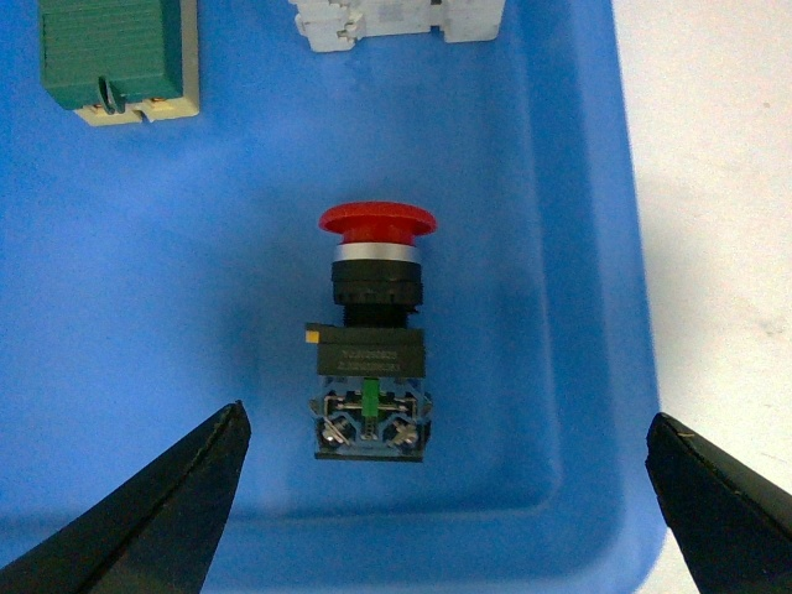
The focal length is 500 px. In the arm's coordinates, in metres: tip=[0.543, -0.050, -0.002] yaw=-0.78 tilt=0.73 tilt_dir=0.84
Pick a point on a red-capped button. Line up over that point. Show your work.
Red-capped button: at (373, 340)
Spot straight below the gripper: (429, 407)
Offset right in the image ≈ -0.016 m
Offset up in the image ≈ 0.019 m
Image right, in the arm's axes = (cos(yaw), sin(yaw)) = (cos(-0.78), sin(-0.78)) = (0.711, -0.703)
Image up, in the arm's axes = (-sin(yaw), cos(yaw)) = (0.703, 0.711)
Move = offset right * image right + offset up * image up = -0.016 * (0.711, -0.703) + 0.019 * (0.703, 0.711) = (0.002, 0.025) m
New position = tip + move = (0.543, -0.050) + (0.002, 0.025) = (0.545, -0.025) m
Length of the move = sqrt(0.002^2 + 0.025^2) = 0.025 m
Already lined up (within 0.02 m)? 0.025 >= 0.02, so no
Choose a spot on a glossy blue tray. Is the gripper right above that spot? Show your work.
Glossy blue tray: at (545, 186)
Spot straight below the gripper: (429, 407)
Offset right in the image ≈ 0.043 m
Offset up in the image ≈ 0.079 m
Image right, in the arm's axes = (cos(yaw), sin(yaw)) = (cos(-0.78), sin(-0.78)) = (0.711, -0.703)
Image up, in the arm's axes = (-sin(yaw), cos(yaw)) = (0.703, 0.711)
Move = offset right * image right + offset up * image up = 0.043 * (0.711, -0.703) + 0.079 * (0.703, 0.711) = (0.086, 0.026) m
New position = tip + move = (0.543, -0.050) + (0.086, 0.026) = (0.629, -0.024) m
Length of the move = sqrt(0.086^2 + 0.026^2) = 0.090 m
Lined up (within 0.02 m)? 0.090 >= 0.02, so no
